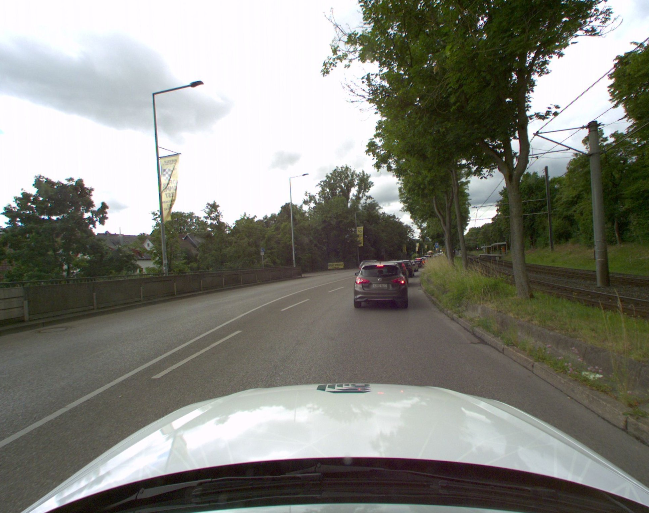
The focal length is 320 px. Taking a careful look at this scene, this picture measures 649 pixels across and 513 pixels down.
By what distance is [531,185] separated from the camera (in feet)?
160

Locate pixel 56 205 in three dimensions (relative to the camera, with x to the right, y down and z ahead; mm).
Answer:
(-14678, -2756, 18606)

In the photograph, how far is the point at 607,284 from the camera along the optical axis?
12901 millimetres

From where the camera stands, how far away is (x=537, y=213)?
4728 cm

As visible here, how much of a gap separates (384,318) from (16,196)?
21.1 meters

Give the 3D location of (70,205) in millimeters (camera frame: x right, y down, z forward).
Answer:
(-14230, -2826, 18981)

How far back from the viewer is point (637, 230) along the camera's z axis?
23465 millimetres

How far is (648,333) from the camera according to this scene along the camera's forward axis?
4.42 metres

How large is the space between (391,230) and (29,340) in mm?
76116

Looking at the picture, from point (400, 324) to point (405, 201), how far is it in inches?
930

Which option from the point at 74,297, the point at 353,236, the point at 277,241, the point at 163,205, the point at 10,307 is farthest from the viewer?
the point at 353,236

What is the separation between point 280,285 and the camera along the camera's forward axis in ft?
70.3

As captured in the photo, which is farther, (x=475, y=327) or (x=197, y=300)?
(x=197, y=300)

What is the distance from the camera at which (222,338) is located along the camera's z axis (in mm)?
6746

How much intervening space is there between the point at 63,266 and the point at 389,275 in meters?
18.0

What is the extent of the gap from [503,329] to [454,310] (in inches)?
126

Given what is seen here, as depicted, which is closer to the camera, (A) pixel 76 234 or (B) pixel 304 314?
(B) pixel 304 314

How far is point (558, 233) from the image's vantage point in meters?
41.0

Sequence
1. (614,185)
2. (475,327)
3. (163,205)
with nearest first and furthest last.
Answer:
(475,327)
(163,205)
(614,185)

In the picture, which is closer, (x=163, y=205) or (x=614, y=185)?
(x=163, y=205)

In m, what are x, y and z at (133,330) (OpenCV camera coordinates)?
(-4.59, 1.76, 8.03)

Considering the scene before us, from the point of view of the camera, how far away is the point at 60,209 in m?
18.8

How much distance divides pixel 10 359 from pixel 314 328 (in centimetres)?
544
